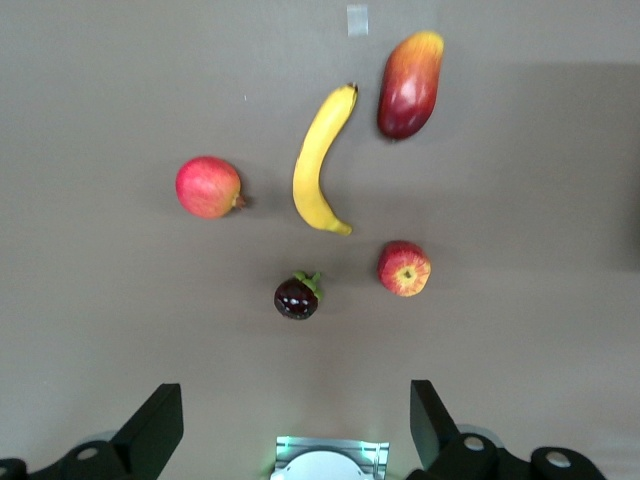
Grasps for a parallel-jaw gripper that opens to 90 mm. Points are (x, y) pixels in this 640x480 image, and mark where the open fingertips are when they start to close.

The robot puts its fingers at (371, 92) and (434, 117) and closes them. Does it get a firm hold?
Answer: Yes

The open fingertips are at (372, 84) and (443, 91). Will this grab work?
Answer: Yes

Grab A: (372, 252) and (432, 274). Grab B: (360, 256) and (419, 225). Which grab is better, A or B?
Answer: A

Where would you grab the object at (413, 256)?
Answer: [[370, 276], [433, 252]]

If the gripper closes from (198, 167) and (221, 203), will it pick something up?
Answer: No

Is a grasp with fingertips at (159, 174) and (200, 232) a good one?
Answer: No

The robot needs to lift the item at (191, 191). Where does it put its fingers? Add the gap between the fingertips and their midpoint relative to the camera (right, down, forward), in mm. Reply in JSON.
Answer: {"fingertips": [[187, 155], [230, 215]], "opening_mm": 90, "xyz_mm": [-143, -73, 486]}

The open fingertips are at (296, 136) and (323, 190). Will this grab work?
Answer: No

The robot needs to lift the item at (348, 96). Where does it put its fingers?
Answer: [[288, 163], [332, 163]]

